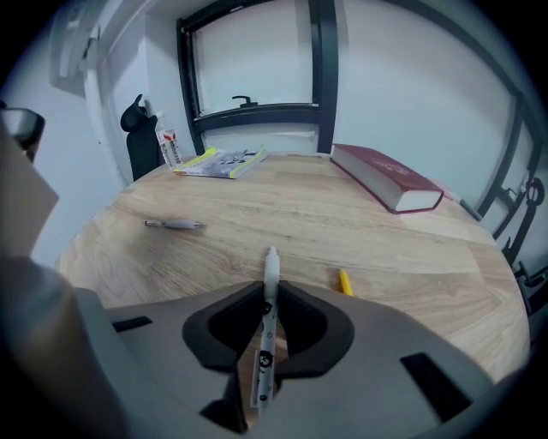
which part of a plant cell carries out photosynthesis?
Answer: the chloroplast
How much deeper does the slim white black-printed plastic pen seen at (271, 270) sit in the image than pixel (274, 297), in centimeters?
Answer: 2.3
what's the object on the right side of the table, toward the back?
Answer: a thick dark red book
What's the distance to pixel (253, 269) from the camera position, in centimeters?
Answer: 12.3
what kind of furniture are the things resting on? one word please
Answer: table
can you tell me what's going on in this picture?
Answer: a gripper is holding a white pen with black prints over a wooden table, with other pens, a thick book, a booklet and a bottle around.
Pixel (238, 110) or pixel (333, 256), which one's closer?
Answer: pixel (333, 256)
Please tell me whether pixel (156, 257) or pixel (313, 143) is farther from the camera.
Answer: pixel (313, 143)
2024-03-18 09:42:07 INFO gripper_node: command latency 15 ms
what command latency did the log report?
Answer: 15 ms
